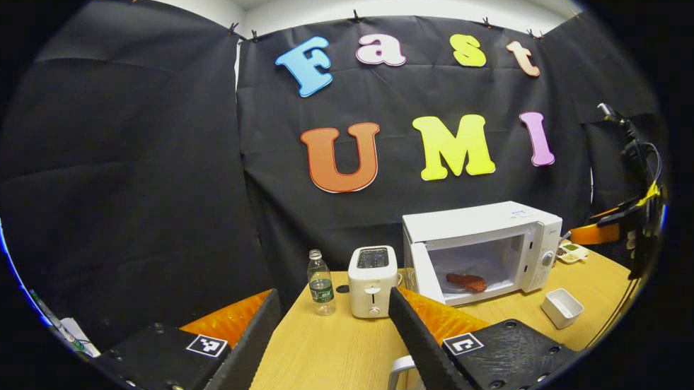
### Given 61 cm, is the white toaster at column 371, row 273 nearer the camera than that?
yep

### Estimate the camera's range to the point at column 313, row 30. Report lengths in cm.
79.5 cm

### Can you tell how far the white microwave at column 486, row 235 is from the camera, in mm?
420 mm

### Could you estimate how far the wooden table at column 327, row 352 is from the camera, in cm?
37.3 cm

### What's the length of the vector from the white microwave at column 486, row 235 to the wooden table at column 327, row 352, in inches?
17.6 in

